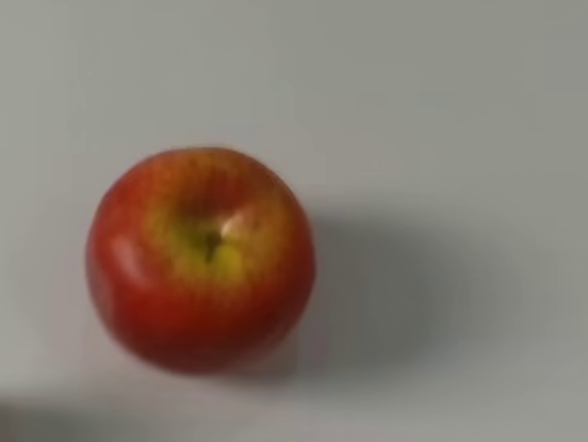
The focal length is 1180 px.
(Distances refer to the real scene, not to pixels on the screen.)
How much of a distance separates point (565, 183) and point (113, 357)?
0.689 feet

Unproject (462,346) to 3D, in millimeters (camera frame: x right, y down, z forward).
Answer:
(69, 51, 481)

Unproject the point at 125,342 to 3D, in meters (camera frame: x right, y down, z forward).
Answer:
(-0.058, 0.042, 0.419)

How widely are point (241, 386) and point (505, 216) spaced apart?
138 millimetres

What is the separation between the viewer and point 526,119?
0.53 metres

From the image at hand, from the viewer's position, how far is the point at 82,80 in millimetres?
502

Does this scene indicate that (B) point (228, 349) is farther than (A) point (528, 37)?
No

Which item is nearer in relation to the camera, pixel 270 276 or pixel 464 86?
pixel 270 276

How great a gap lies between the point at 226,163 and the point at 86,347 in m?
0.09

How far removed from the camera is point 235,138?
0.50m

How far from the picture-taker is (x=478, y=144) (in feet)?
1.71

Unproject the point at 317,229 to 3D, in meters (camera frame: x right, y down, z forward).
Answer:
(0.010, 0.004, 0.491)

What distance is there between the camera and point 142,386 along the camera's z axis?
45.4 centimetres

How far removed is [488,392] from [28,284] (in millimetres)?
184

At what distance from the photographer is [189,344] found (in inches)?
15.97

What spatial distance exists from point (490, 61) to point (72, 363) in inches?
9.08

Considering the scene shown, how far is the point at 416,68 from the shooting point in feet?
1.75

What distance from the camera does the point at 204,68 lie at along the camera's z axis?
514 millimetres

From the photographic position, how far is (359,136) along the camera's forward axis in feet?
1.68

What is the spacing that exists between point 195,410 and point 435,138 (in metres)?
0.16
